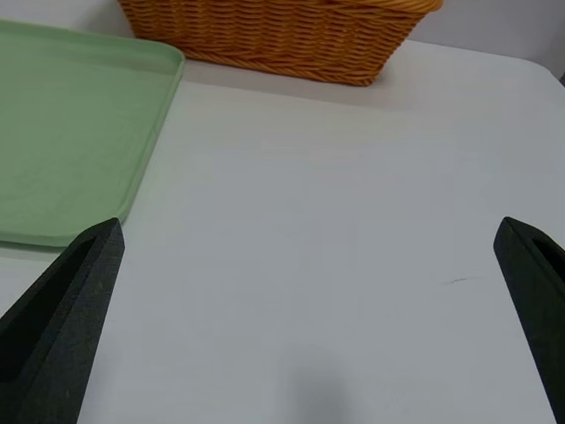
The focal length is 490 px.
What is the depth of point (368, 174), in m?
0.348
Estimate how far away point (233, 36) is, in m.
0.425
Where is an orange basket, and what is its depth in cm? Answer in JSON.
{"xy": [278, 28], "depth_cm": 41.3}
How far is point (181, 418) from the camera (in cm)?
19.7
